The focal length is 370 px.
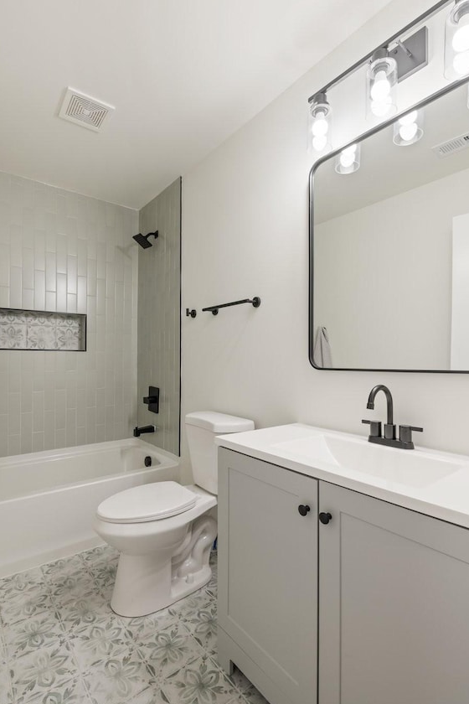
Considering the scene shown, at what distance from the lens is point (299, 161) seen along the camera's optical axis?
1.65 metres

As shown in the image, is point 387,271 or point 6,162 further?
point 6,162

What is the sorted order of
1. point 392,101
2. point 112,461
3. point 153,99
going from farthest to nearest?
point 112,461 → point 153,99 → point 392,101

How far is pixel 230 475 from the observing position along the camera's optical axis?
1.26 m

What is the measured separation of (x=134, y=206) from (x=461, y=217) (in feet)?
8.37

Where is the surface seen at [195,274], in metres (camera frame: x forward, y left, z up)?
(2.36, 0.25, 0.49)

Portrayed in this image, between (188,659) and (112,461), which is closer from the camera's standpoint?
(188,659)

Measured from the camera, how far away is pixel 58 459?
8.47 feet

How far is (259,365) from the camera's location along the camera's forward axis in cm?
186

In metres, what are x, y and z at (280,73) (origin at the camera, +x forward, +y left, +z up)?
(1.64, -0.20, 1.23)

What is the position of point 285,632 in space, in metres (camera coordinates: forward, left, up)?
(1.04, -0.14, -0.77)

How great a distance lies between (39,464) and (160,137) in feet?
7.24

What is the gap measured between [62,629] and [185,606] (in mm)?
499

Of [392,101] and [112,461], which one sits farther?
[112,461]

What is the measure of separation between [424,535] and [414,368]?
62cm

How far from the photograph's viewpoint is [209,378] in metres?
2.22

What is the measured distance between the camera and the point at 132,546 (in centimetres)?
153

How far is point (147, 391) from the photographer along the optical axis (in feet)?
9.62

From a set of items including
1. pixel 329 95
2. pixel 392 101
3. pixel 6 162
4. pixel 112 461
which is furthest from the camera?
pixel 112 461

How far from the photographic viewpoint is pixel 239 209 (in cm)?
200

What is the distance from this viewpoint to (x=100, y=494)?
2174 millimetres

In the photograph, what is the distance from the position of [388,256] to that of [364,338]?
0.29 metres

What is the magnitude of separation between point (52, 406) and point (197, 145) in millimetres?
1990
